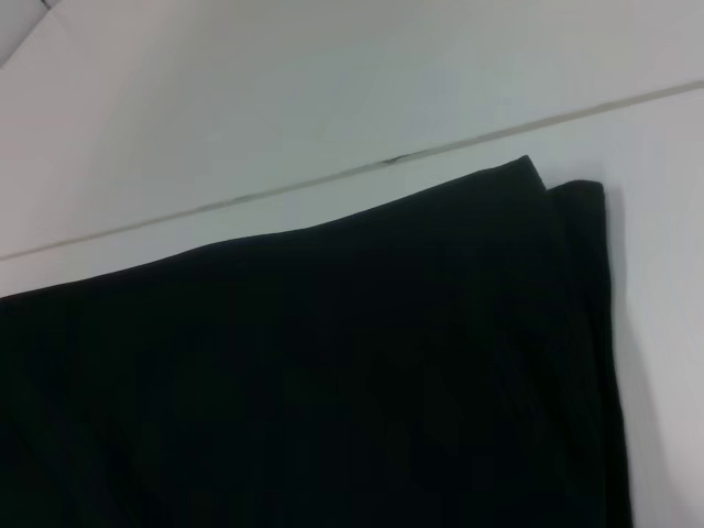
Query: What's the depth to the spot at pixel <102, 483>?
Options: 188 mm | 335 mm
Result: 335 mm
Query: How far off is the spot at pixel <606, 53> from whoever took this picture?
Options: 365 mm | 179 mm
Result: 365 mm
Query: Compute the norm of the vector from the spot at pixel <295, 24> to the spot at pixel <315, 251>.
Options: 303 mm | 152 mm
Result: 303 mm
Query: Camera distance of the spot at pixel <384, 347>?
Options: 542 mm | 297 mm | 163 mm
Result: 297 mm
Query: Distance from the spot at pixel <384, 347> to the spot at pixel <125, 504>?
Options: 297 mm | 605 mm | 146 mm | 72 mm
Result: 146 mm
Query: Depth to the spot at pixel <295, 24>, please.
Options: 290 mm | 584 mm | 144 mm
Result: 584 mm
